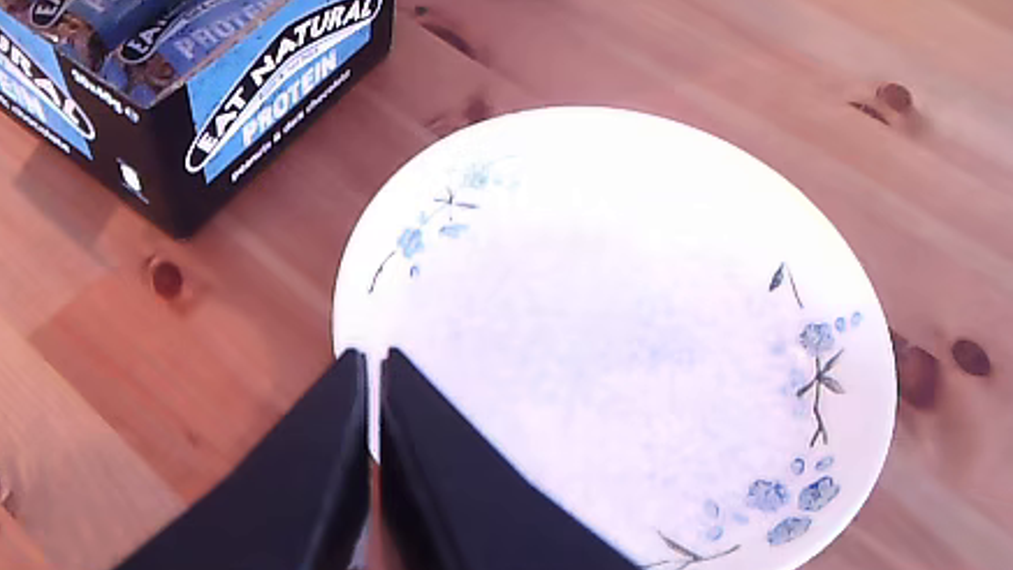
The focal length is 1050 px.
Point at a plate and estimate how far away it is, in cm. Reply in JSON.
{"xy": [652, 323], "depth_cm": 40.2}
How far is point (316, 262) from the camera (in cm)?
43.0
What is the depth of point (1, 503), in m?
0.37
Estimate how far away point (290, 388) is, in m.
0.40
